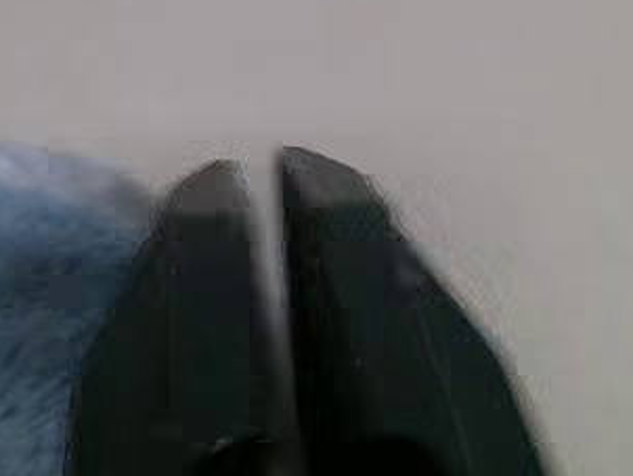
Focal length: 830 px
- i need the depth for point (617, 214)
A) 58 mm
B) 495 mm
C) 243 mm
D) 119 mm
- D
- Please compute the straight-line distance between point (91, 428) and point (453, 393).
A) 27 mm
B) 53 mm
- A
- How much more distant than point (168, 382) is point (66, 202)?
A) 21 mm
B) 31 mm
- B
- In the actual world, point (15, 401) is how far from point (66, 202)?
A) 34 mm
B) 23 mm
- B
